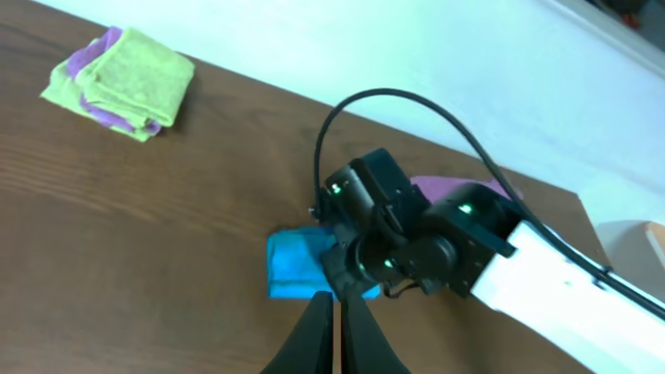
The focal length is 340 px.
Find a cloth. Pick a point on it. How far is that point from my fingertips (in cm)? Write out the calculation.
Where the fingertips would meet: at (331, 306), depth ≈ 9.5 cm
Cloth: at (121, 81), depth ≈ 44.6 cm
Forward = object depth − fingertip depth = 44.6 − 9.5 = 35.1 cm
Right of the fingertips ≈ -28.4 cm
Down from the fingertips ≈ -17.5 cm
Distance = √(forward² + right² + down²) = √(35.1² + (-28.4)² + (-17.5)²) = 48.4 cm
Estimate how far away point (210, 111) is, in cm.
60.2
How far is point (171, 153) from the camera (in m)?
0.529
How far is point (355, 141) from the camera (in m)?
0.721
